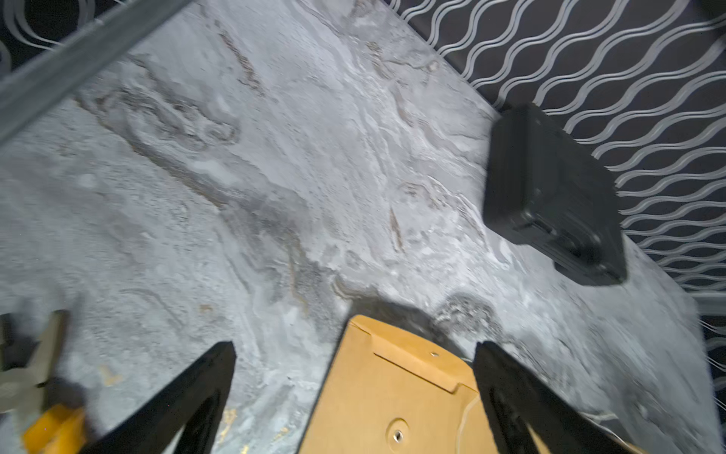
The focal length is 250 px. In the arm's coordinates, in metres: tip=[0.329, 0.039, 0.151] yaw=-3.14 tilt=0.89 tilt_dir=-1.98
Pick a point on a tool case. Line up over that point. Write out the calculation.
Tool case: pixel (550, 202)
Spot straight below the gripper: (283, 329)
Offset right in the image ≈ 0.306 m
Offset up in the image ≈ 0.134 m
Image right, in the arm's axes = (cos(yaw), sin(yaw)) = (cos(-3.14), sin(-3.14)) = (-1.000, -0.002)
Image up, in the arm's axes = (-sin(yaw), cos(yaw)) = (0.002, -1.000)
Move = offset right × image right + offset up × image up = 0.306 × (-1.000, -0.002) + 0.134 × (0.002, -1.000) = (-0.306, -0.135) m
Goal = tip + move = (0.329, 0.039) + (-0.306, -0.135) = (0.023, -0.096) m
Distance to move = √((-0.306)² + (-0.135)²) = 0.334 m
Lined up already (within 0.02 m)? 0.334 ≥ 0.02, so no
